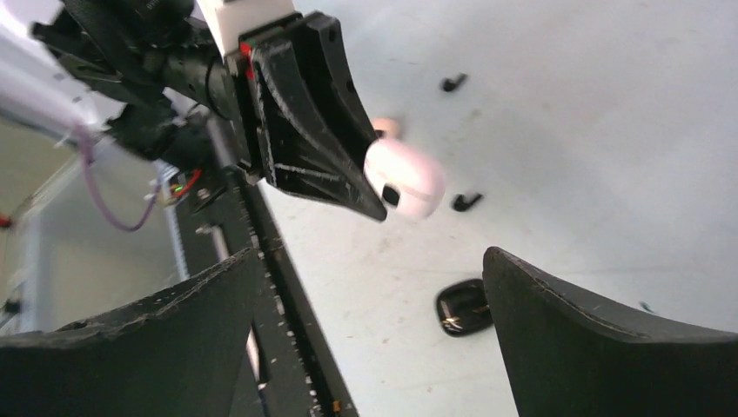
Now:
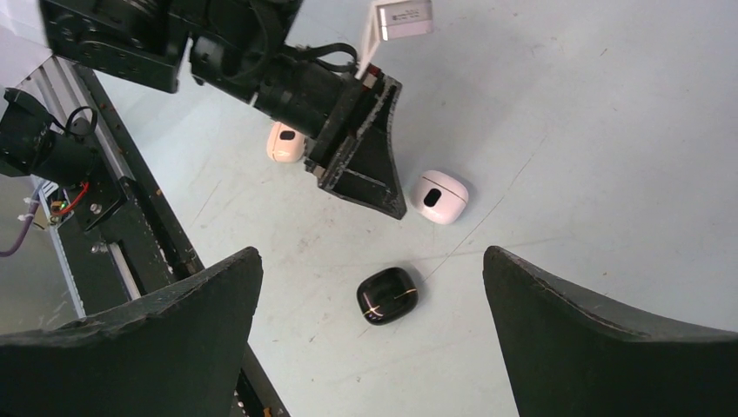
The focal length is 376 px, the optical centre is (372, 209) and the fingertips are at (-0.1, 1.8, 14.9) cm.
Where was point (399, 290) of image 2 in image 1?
[479, 303]
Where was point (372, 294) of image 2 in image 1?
[453, 304]
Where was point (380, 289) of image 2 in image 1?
[461, 300]
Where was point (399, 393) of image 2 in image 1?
[472, 412]
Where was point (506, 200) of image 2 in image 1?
[612, 216]
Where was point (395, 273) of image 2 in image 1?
[479, 284]
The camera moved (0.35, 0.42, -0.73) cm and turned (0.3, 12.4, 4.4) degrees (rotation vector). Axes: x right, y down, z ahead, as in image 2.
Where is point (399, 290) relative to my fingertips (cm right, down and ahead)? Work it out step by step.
Match in image 1: (479, 303)
Lens distortion: small
With the camera's turn undone = (479, 303) rotated by (-0.3, -12.4, -4.4) degrees = (402, 296)
Parallax in y = 296 - 290 = 6 px, too small to triangulate
Depth by eye ~ 32.9 cm
Right of the camera = (x - centre x) * depth / focal length = (399 - 372) * 32.9 / 376 = 2.4 cm
Down from the camera = (y - centre y) * depth / focal length = (290 - 209) * 32.9 / 376 = 7.1 cm
Offset = (right, down, depth) - fingertips = (2.4, 7.1, 32.9) - (-0.1, 1.8, 14.9) = (2.5, 5.3, 18.0) cm
Would the fingertips close on that exact spot? no
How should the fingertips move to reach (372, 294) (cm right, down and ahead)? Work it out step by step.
Match in image 1: (453, 304)
Lens distortion: small
With the camera's turn undone = (453, 304) rotated by (-0.3, -12.4, -4.4) degrees = (377, 300)
Parallax in y = 300 - 294 = 6 px, too small to triangulate
Depth by eye ~ 33.4 cm
Right of the camera ~ 0.1 cm
Down from the camera ~ 7.7 cm
Offset = (right, down, depth) - fingertips = (0.1, 7.7, 33.4) - (-0.1, 1.8, 14.9) = (0.2, 5.9, 18.5) cm
Would the fingertips close on that exact spot? no
